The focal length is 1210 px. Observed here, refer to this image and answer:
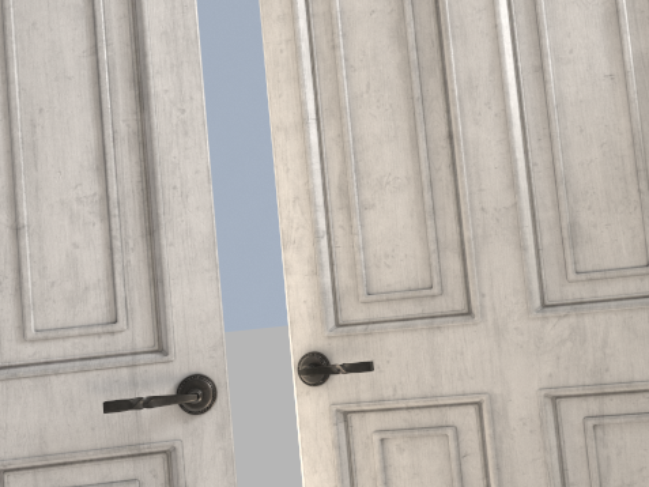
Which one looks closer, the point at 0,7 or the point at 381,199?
the point at 0,7

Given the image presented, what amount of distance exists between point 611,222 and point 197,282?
894 millimetres

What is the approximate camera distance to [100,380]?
2.46 metres

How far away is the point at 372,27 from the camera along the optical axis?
111 inches

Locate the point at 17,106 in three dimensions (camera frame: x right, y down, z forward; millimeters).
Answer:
(-620, -279, 2493)

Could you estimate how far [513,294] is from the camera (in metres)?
2.66

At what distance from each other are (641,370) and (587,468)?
25 centimetres

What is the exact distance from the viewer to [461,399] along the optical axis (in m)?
2.70

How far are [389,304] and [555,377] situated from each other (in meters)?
0.42

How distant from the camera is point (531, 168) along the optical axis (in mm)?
2658

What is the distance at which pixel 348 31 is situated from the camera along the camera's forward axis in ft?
9.29

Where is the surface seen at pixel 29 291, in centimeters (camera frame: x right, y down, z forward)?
(-58, 9, 248)

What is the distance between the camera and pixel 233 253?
44098mm

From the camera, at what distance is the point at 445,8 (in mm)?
2711

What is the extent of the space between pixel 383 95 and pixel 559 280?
59cm

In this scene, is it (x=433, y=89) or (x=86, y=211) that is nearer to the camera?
(x=86, y=211)

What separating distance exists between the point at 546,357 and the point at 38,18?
1291mm

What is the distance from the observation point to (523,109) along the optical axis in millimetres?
2666

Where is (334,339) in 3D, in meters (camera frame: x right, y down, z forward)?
(0.02, 0.22, 2.82)

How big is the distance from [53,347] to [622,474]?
121cm
